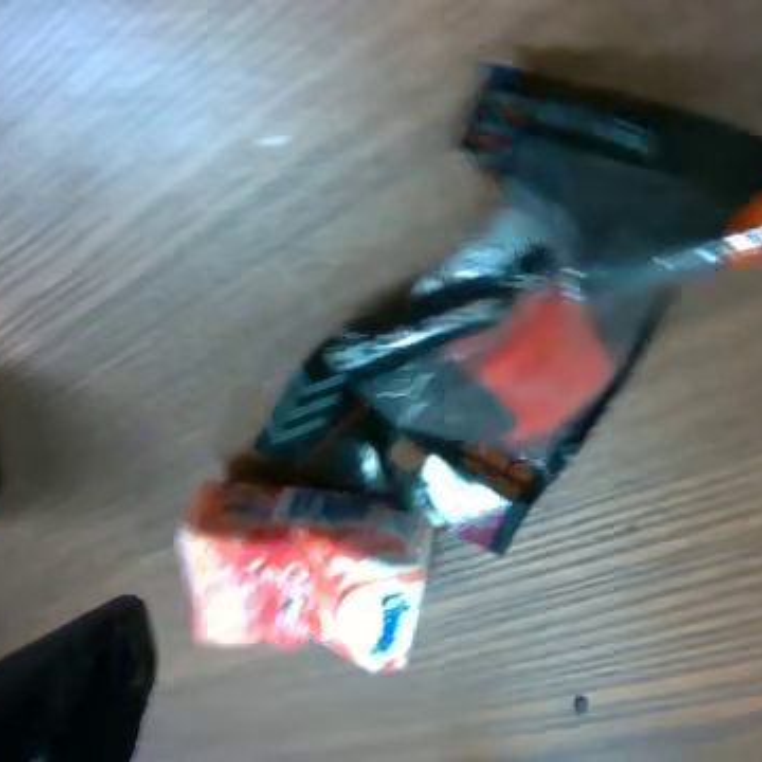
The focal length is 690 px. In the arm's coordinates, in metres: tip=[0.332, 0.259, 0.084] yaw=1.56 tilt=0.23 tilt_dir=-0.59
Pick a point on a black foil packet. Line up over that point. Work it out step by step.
Black foil packet: pixel (443, 403)
Where the gripper would land: (514, 350)
Offset right in the picture ≈ -0.017 m
Offset up in the picture ≈ -0.018 m
Picture right, in the arm's axes = (cos(yaw), sin(yaw)) = (cos(1.56), sin(1.56)) = (0.011, 1.000)
Picture up, in the arm's axes = (-sin(yaw), cos(yaw)) = (-1.000, 0.011)
Move = offset right * picture right + offset up * picture up = -0.017 * (0.011, 1.000) + (-0.018) * (-1.000, 0.011) = (0.018, -0.017) m
Goal = tip + move = (0.332, 0.259) + (0.018, -0.017) = (0.350, 0.242) m
Length of the move = sqrt(0.018^2 + (-0.017)^2) = 0.025 m
Lined up to begin with (within 0.02 m)? 0.025 >= 0.02, so no
